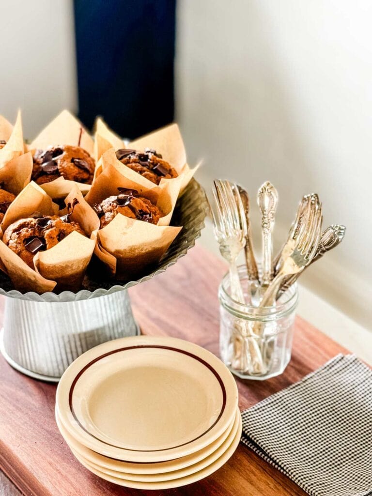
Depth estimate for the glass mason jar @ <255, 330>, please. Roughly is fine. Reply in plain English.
Somewhere near 89 centimetres.
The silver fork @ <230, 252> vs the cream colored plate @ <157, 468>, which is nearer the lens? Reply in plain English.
The nearer one is the cream colored plate.
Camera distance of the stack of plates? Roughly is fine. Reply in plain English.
Close to 82 centimetres.
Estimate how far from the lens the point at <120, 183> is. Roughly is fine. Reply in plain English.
87 centimetres or so.
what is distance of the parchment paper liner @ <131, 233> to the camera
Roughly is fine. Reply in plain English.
It's about 81 centimetres away.
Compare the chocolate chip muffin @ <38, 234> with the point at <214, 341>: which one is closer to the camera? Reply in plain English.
Pretty sure it's the chocolate chip muffin @ <38, 234>.
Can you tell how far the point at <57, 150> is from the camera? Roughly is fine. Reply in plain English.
92 centimetres from the camera.
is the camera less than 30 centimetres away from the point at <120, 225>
no
